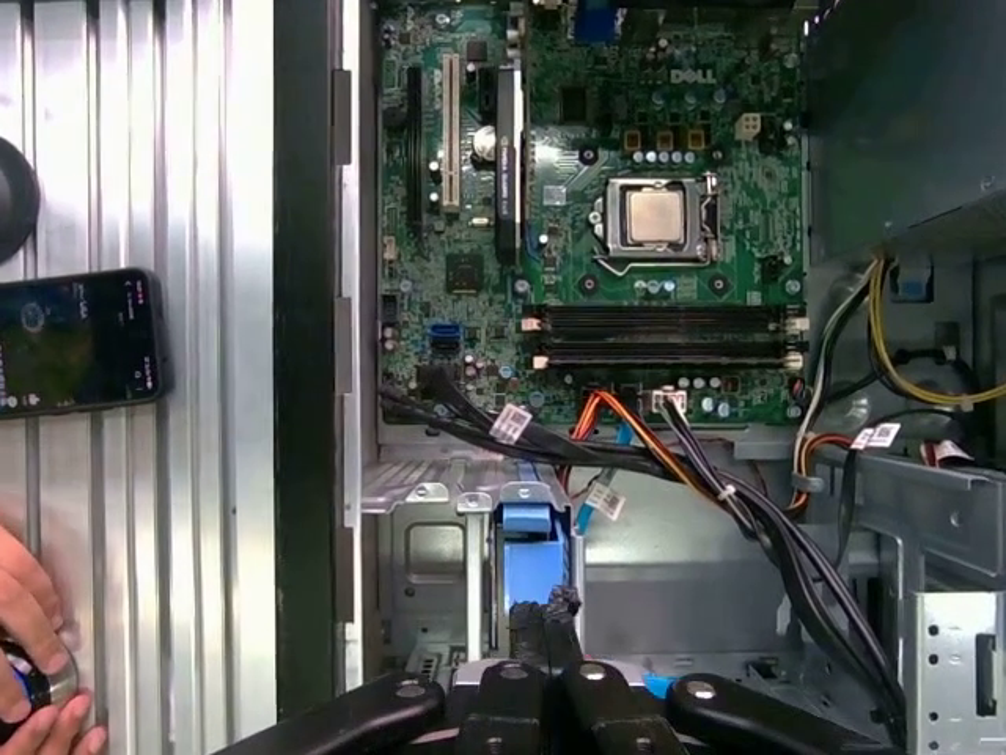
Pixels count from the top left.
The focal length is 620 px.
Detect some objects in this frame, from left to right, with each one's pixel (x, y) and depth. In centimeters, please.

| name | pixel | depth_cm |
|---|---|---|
| black round object | [19, 187] | 36.6 |
| black smartphone | [85, 342] | 35.9 |
| blue plastic latch | [530, 518] | 21.1 |
| green computer motherboard | [563, 216] | 35.7 |
| black round object | [587, 154] | 35.8 |
| black round object | [588, 285] | 35.6 |
| silver CPU processor | [651, 222] | 35.3 |
| black round object | [719, 283] | 35.7 |

